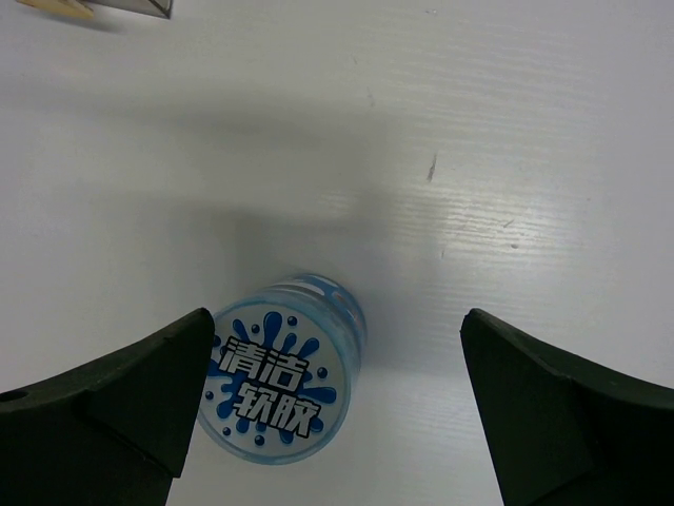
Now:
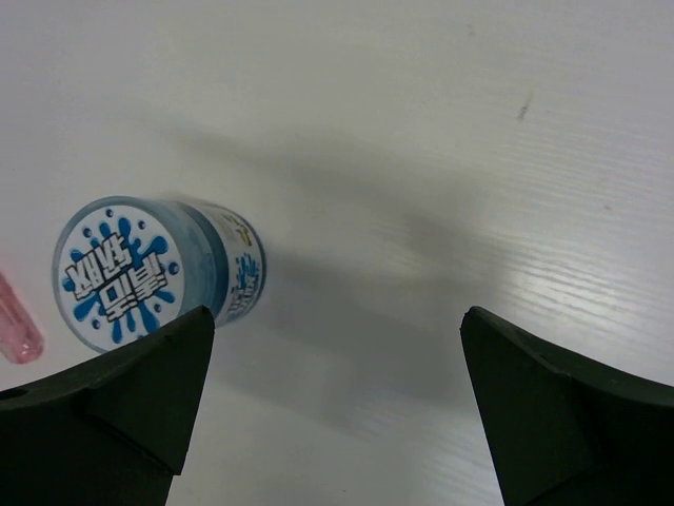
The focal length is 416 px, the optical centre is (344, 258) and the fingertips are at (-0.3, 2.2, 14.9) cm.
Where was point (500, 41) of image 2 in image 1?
[400, 108]
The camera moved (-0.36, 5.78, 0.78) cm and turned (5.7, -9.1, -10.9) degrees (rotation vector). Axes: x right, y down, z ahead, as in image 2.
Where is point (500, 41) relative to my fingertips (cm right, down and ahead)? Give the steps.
Match in image 1: (400, 108)
Lens distortion: small
Without the rotation = (400, 108) rotated by (-5.7, 9.1, 10.9) degrees = (490, 168)
Disparity in y = 168 - 41 = 127 px
Pixels from centre = 168 - 258 = -90 px
Depth = (focal length × move down - pixels from centre × move ahead) / disparity = (416 × 5.78 - (-90) × 0.78) / 127 = (2404.48 - (-70.2)) / 127 = 2474.68 / 127 = 19.5 cm
Right of the camera = (x - centre x) × depth / focal length = (500 - 344) × 19.5 / 416 = 7.3 cm
Down from the camera = (y - centre y) × depth / focal length = (41 - 258) × 19.5 / 416 = -10.2 cm
From the fingertips = (right, down, depth) - fingertips = (7.3, -10.2, 19.5) - (-0.3, 2.2, 14.9) = (7.6, -12.4, 4.6) cm
Between the fingers? no
